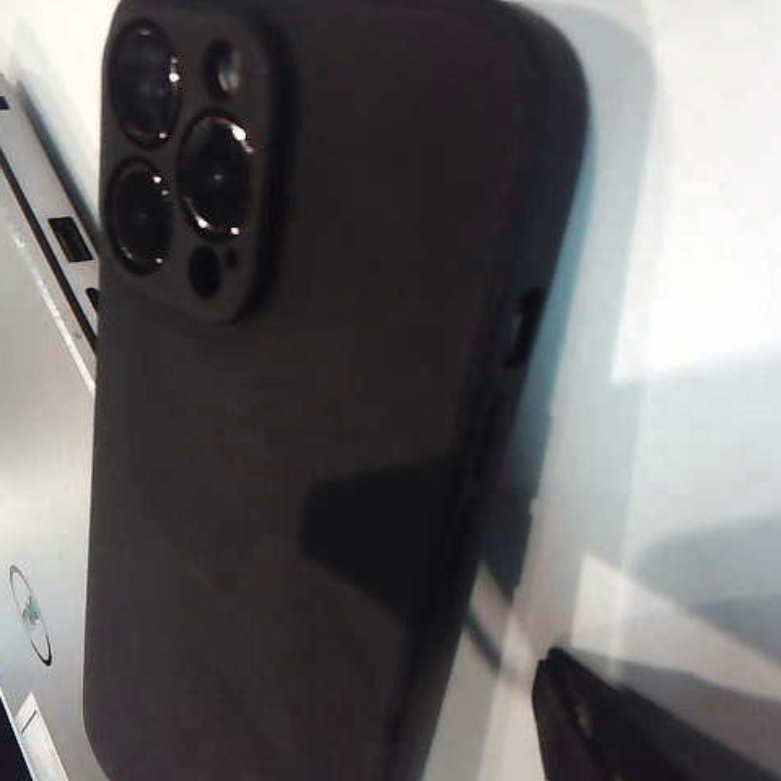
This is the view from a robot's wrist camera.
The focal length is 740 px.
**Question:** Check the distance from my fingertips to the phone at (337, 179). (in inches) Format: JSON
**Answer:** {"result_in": 2.5}

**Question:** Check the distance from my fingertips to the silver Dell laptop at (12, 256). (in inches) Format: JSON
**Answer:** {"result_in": 5.1}

